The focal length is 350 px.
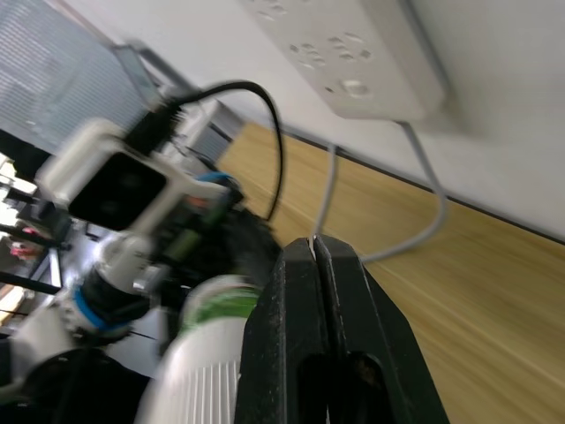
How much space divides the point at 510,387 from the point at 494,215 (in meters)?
0.15

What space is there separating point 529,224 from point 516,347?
0.11 metres

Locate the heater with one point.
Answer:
(198, 375)

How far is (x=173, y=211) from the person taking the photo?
0.20m

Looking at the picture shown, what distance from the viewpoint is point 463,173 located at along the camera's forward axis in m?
0.30

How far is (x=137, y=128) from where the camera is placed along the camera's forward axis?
179 millimetres

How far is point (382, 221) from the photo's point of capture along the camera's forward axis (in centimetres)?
40.4

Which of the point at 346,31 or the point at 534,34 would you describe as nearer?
the point at 534,34

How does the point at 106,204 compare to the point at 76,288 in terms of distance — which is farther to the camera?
the point at 76,288

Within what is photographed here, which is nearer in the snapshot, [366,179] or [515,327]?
[515,327]

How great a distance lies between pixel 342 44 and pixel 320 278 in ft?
0.53

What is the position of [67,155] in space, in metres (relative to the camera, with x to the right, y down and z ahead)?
(-0.107, -0.027, 0.170)

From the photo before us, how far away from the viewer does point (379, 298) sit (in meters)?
0.07

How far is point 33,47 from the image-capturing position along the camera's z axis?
119.3cm

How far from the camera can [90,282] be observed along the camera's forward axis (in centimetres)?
28.1

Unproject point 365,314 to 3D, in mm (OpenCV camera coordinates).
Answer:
(15, 20, 65)

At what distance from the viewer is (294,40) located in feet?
0.70

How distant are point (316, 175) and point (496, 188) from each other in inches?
10.19
